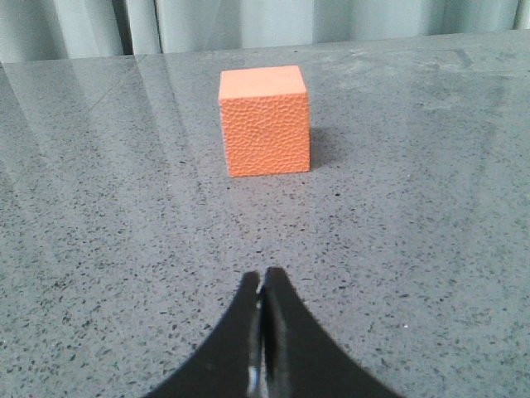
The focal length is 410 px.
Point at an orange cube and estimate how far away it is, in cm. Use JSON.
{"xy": [263, 104], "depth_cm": 26.7}
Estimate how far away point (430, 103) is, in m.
0.392
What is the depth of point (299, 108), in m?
0.271
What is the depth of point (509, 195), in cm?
25.5
